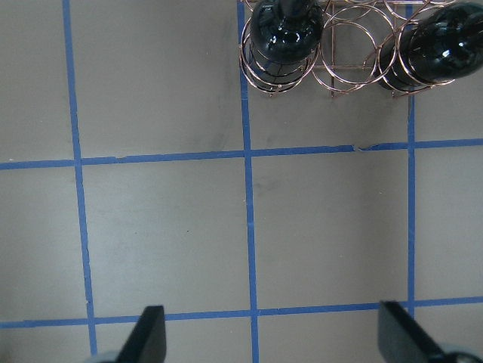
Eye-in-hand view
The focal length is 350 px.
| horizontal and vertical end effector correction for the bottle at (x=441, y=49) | 17.9 cm to the right / 16.9 cm up |
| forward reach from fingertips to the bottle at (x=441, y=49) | 19.1 cm |
